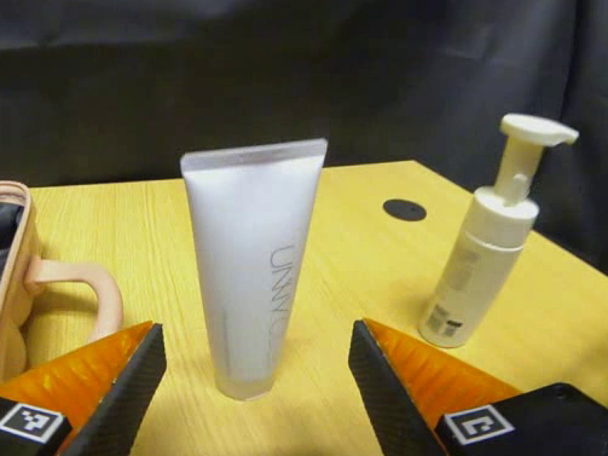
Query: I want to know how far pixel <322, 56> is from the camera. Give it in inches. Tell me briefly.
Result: Pixel <322, 56> is at a depth of 16.7 inches.
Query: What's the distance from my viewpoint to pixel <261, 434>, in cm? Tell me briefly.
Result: In this image, the depth of pixel <261, 434> is roughly 19.1 centimeters.
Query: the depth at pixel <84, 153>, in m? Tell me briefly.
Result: Pixel <84, 153> sits 0.376 meters from the camera.
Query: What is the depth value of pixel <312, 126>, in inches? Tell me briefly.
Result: The depth of pixel <312, 126> is 19.0 inches.
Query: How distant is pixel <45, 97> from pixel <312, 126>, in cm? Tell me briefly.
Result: The 3D distance between pixel <312, 126> and pixel <45, 97> comes to 33.1 centimeters.
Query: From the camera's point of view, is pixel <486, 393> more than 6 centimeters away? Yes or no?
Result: Yes.
